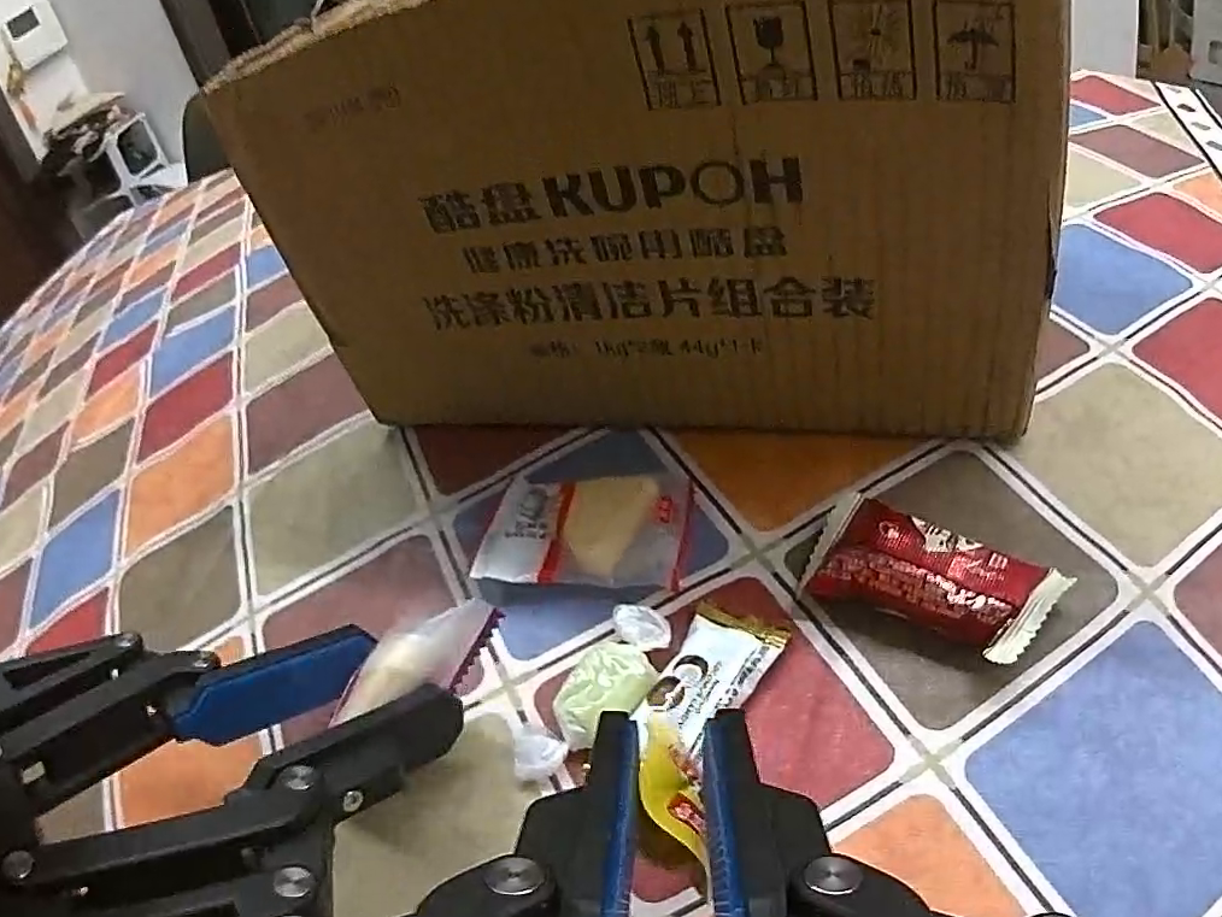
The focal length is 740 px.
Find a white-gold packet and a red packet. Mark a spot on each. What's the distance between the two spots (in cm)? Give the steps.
White-gold packet: at (726, 666), depth ≈ 17.0 cm
Red packet: at (924, 576), depth ≈ 16.7 cm
Difference across the image ≈ 5.1 cm
Depth difference = 17.0 - 16.7 = 0.3 cm
Straight-line distance = sqrt(difference across the image^2 + depth difference^2) = sqrt(5.1^2 + 0.3^2) = 5.1 cm
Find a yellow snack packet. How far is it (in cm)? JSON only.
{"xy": [668, 793], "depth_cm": 15.6}
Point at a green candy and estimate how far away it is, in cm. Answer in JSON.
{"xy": [605, 679], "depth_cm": 17.5}
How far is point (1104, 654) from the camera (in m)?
0.16
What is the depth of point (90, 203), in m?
1.53
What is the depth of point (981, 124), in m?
0.13
